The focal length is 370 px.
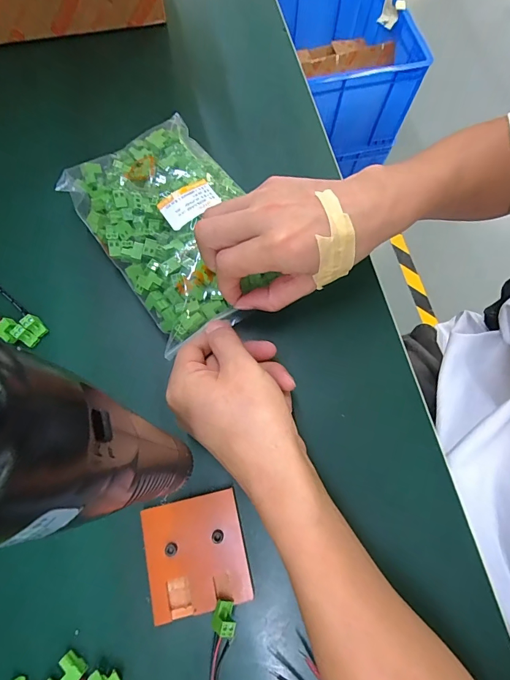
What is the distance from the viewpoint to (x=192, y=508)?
28.0 cm

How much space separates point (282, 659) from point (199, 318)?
0.26m

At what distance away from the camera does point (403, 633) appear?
203 millimetres

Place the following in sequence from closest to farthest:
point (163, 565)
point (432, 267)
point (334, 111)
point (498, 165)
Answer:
1. point (163, 565)
2. point (498, 165)
3. point (334, 111)
4. point (432, 267)

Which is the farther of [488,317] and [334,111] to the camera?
[334,111]

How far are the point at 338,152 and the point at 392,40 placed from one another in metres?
0.29

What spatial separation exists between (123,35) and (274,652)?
640 mm

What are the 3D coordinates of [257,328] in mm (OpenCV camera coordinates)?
(2, -11, 334)

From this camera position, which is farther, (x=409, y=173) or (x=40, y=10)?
(x=40, y=10)

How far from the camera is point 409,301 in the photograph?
114.3 cm

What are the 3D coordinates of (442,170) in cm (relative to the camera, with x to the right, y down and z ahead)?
(14.1, -12.7, 27.8)

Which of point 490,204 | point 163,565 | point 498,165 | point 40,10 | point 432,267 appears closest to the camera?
point 163,565

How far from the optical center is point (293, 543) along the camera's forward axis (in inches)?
8.26

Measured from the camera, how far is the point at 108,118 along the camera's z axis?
0.45 m

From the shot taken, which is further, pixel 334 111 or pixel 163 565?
pixel 334 111

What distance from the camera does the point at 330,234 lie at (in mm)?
251

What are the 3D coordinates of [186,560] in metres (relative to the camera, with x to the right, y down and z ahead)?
(-0.050, 0.162, 0.271)

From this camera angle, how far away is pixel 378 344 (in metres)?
0.33

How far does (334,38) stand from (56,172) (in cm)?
100.9

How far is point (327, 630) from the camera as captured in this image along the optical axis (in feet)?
0.65

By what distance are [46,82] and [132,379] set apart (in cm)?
39.4

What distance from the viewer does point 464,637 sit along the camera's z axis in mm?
255

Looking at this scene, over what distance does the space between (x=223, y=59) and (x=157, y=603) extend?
566 mm
